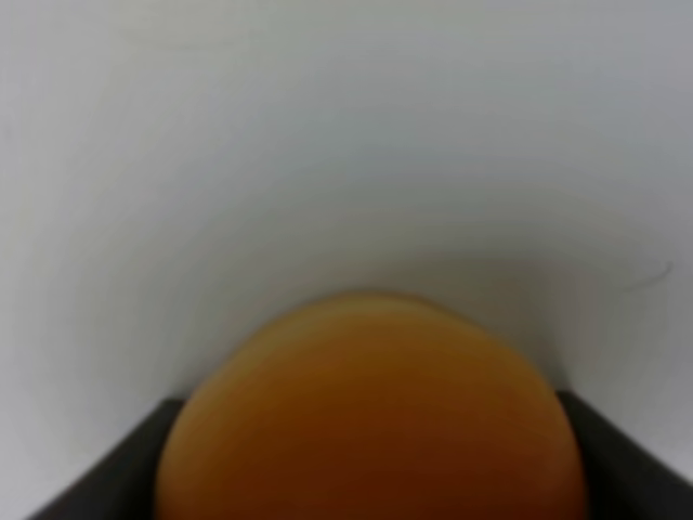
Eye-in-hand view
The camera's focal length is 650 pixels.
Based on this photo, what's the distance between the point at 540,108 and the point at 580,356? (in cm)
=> 4.7 centimeters or so.
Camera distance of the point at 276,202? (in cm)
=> Close to 11.1 centimeters.
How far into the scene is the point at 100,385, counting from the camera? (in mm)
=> 123 millimeters from the camera.
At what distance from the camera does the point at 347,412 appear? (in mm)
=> Somewhere near 88 millimeters.
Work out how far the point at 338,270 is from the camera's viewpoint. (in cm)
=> 11.5 centimeters.
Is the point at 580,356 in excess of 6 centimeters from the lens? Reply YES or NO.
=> YES
